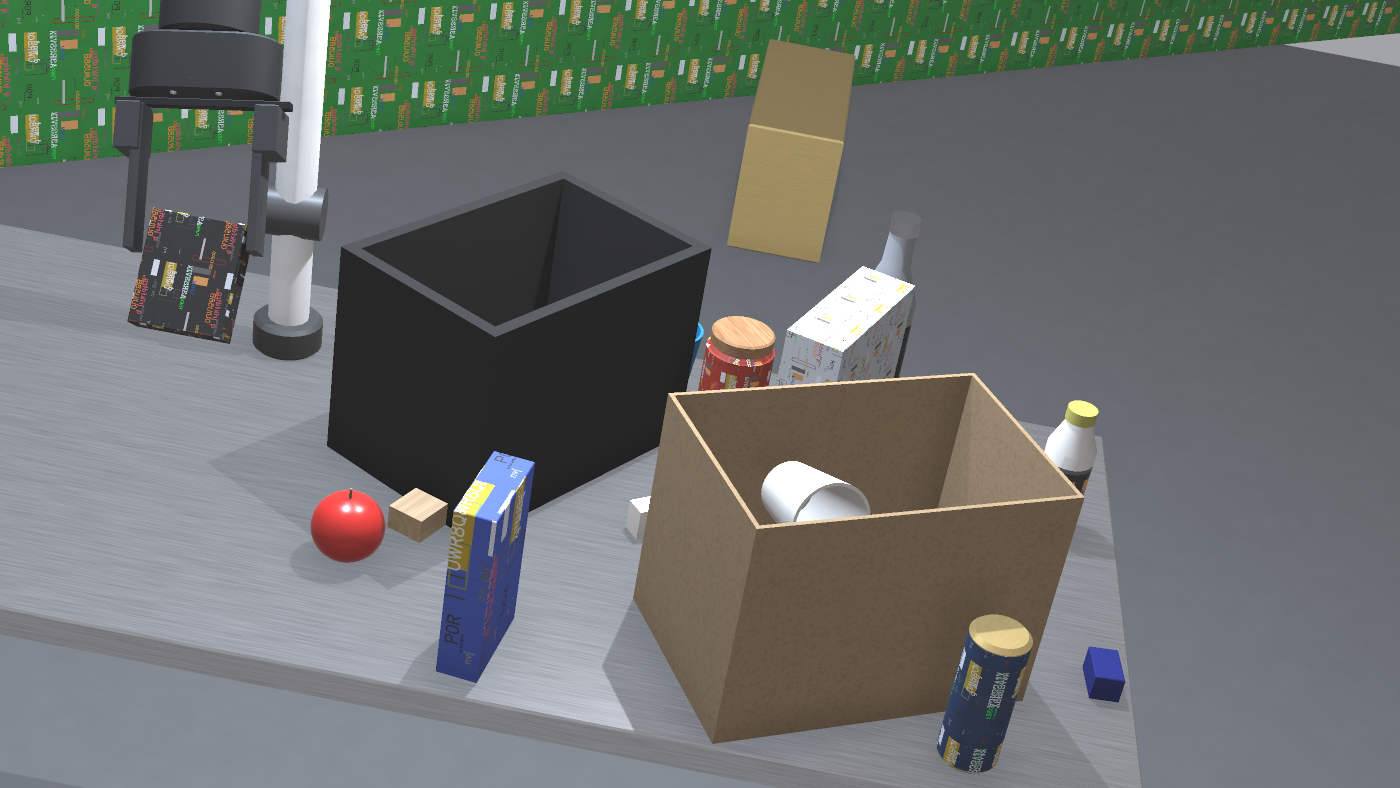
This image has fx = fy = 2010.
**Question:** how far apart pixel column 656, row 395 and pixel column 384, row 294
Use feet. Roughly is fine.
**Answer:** ~1 ft.

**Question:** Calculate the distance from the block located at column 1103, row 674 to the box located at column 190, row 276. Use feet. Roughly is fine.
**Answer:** ~3 ft.

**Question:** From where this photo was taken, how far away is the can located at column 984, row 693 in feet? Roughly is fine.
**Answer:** ~5 ft.

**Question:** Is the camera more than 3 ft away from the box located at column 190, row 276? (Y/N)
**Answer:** Y.

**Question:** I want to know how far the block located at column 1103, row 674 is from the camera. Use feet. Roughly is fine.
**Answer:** ~6 ft.

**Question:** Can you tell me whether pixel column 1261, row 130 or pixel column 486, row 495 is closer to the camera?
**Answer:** Pixel column 486, row 495.

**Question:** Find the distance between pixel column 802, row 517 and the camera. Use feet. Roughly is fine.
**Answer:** ~6 ft.

